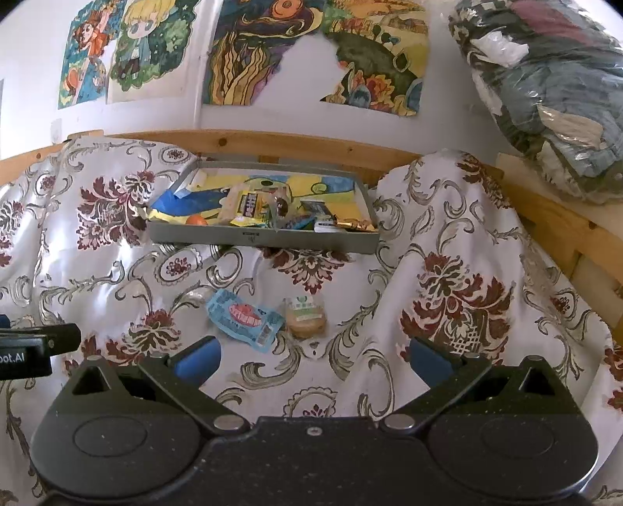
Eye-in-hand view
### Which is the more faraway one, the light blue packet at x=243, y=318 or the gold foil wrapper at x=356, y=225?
The gold foil wrapper.

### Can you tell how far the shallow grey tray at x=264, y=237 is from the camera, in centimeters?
Approx. 40.2 cm.

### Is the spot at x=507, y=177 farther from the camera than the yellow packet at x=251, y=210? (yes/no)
Yes.

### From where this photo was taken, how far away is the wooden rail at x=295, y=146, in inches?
Approx. 23.6 in.

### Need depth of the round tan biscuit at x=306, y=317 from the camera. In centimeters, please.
Approx. 33.2 cm.

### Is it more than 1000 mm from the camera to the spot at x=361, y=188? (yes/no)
No.

